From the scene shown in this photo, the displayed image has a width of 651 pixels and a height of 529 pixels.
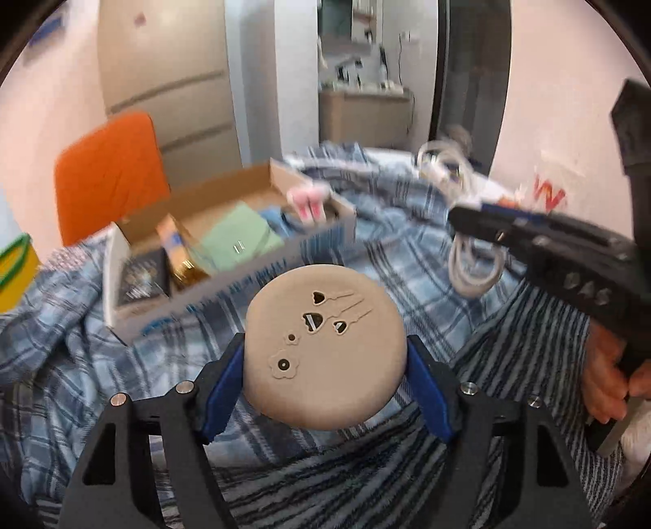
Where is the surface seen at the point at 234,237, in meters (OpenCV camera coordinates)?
(-0.088, -0.034, 0.235)

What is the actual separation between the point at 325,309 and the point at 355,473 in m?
0.093

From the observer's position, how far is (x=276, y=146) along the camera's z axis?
47.07 inches

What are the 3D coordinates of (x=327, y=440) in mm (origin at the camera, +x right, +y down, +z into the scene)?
(2, 95, 118)

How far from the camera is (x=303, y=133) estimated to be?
1180 mm

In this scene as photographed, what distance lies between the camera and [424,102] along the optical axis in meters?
1.479

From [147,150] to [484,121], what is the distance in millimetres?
3421

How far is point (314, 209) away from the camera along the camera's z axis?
0.240 m

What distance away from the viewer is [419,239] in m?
0.264

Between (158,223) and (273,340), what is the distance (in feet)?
0.917

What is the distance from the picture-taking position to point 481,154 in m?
2.505

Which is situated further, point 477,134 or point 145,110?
point 477,134

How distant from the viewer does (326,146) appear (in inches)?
17.98

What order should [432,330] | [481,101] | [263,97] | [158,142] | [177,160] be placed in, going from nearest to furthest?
[432,330] → [158,142] → [177,160] → [263,97] → [481,101]

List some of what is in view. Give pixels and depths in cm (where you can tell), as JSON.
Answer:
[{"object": "plaid shirt", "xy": [61, 366]}, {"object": "open cardboard box", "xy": [321, 236], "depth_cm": 22.3}]

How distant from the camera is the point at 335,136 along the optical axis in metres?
1.314

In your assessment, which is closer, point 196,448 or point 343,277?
point 196,448

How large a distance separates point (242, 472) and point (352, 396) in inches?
3.21
